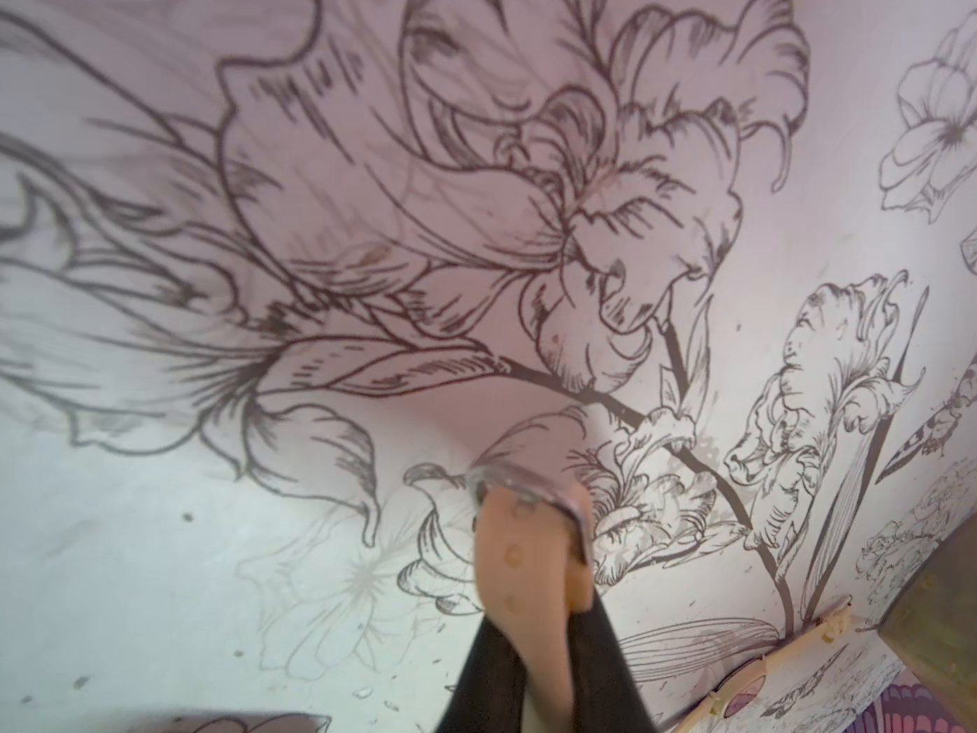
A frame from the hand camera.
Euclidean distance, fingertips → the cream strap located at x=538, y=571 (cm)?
2.6

